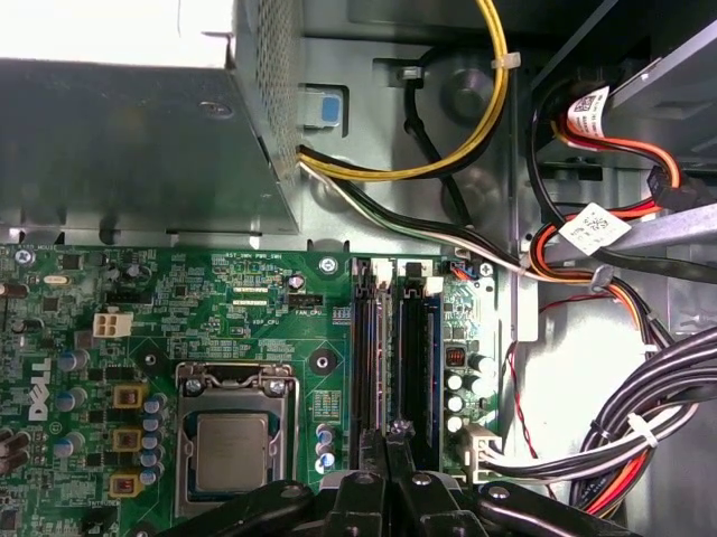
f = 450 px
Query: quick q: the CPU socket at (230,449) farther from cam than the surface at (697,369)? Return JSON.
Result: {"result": true}
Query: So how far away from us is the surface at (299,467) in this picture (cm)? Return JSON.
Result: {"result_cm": 19.5}
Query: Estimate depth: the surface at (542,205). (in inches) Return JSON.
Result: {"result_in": 6.0}
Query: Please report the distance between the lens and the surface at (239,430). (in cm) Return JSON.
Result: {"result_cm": 18.9}
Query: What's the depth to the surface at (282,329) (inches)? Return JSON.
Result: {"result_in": 7.8}
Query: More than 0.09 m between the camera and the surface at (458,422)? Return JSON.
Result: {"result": true}
